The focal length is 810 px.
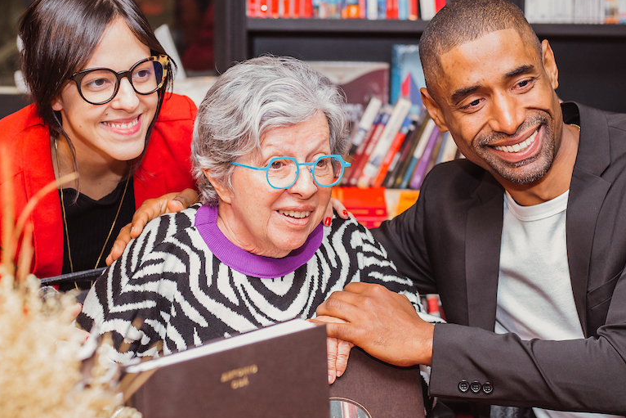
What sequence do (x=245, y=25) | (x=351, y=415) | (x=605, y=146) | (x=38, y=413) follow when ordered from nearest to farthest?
(x=38, y=413), (x=351, y=415), (x=605, y=146), (x=245, y=25)

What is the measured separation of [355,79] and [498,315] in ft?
4.89

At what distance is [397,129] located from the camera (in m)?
2.98

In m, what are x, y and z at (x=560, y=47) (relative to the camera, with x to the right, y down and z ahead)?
(1.01, -0.66, 3.29)

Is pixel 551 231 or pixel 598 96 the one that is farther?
pixel 598 96

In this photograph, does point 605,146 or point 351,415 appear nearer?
point 351,415

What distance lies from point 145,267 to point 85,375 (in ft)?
2.12

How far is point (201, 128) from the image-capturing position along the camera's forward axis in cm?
166

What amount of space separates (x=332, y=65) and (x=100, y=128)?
148cm

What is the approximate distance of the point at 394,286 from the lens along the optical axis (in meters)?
1.76

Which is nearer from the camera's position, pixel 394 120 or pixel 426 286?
pixel 426 286

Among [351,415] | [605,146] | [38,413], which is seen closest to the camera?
[38,413]

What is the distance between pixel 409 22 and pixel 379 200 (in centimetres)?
67

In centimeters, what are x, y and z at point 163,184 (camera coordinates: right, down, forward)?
(-39, -7, 215)

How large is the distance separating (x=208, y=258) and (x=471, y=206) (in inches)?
25.5

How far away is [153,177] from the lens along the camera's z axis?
2136 mm

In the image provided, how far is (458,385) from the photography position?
5.00 feet

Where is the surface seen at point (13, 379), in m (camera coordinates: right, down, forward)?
(-0.30, 0.17, 0.82)

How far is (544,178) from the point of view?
5.89ft

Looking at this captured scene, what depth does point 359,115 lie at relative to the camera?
10.1 ft

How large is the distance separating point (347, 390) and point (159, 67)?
2.99ft

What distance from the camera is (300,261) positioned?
1695mm

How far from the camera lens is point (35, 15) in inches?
71.6
